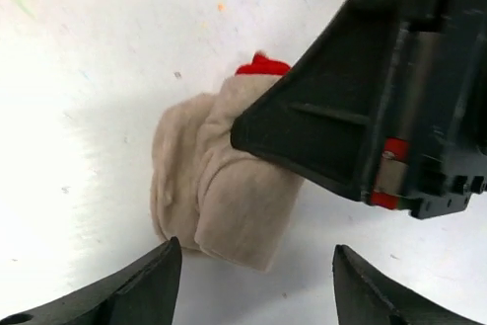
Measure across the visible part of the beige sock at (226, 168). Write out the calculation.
Physical span: about 7.9 cm
Endpoints: (226, 79), (226, 260)
Apparent span = 260 - 79 = 181 px
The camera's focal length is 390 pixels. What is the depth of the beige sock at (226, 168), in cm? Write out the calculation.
Depth = focal length * physical span / apparent span = 390 * 7.9 / 181 = 17.0 cm
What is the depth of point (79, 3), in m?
0.172
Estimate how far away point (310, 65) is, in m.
0.141
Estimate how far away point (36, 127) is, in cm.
16.6
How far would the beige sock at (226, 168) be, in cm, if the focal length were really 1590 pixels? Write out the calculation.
Depth = focal length * physical span / apparent span = 1590 * 7.9 / 181 = 69.4 cm
